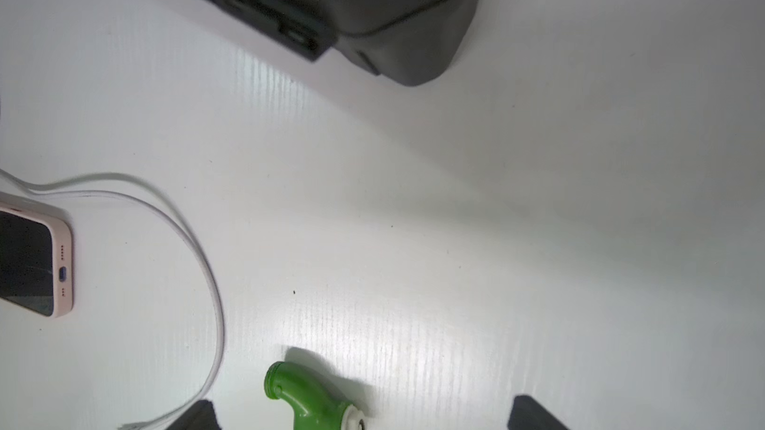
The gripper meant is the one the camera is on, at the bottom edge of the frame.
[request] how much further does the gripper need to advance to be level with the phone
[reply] 6.7 in
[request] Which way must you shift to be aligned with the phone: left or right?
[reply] left
